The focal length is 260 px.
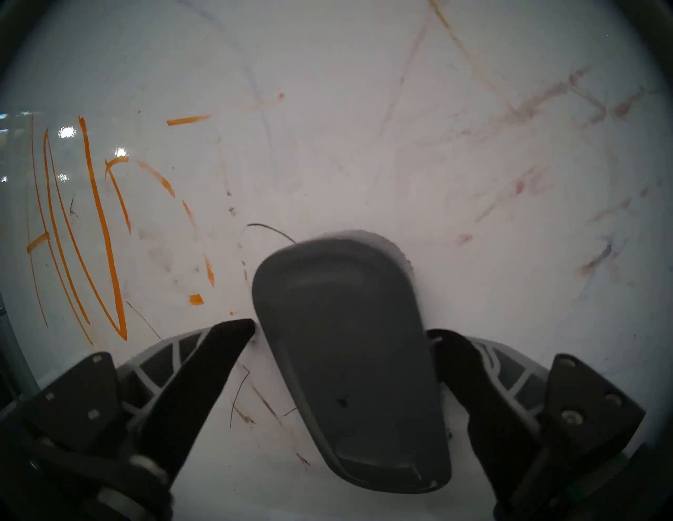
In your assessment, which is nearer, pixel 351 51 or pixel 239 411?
pixel 351 51

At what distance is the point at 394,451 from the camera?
8.6 centimetres

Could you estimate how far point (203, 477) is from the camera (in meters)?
0.175

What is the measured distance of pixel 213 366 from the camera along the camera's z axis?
84mm

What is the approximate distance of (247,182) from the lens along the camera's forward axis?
0.102m

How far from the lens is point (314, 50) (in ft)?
0.277

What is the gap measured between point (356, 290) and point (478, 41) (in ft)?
0.312

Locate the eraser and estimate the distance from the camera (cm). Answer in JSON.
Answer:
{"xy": [345, 363], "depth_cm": 7.9}

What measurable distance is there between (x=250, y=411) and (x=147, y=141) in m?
0.151

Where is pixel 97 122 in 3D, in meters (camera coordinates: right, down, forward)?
(-0.124, -0.070, 0.108)

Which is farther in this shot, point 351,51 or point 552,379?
point 351,51

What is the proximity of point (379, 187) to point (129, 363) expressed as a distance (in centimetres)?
9.9

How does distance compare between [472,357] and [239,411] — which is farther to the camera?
[239,411]

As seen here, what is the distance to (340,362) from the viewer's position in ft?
0.261

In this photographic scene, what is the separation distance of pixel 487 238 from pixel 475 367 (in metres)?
0.047

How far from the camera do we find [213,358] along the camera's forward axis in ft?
0.276

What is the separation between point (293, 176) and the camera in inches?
3.87

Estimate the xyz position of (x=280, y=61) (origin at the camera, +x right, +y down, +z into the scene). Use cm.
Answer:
(-2.0, -7.3, 8.7)
